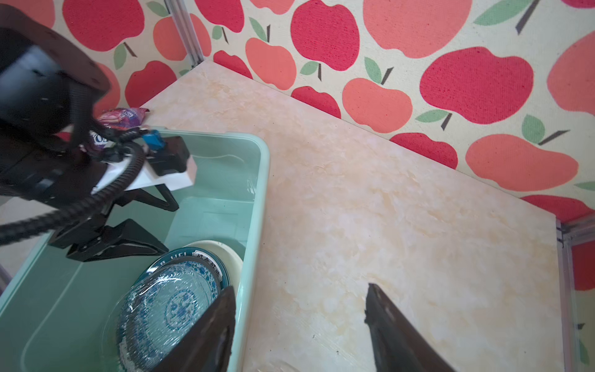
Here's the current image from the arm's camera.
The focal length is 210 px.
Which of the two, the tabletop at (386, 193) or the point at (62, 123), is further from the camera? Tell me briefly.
The tabletop at (386, 193) is farther.

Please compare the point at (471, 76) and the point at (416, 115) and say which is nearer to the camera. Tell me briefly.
The point at (471, 76) is nearer the lens.

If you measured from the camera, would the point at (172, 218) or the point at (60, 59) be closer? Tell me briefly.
Pretty sure it's the point at (60, 59).

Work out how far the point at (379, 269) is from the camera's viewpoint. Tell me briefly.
It's about 427 millimetres away.

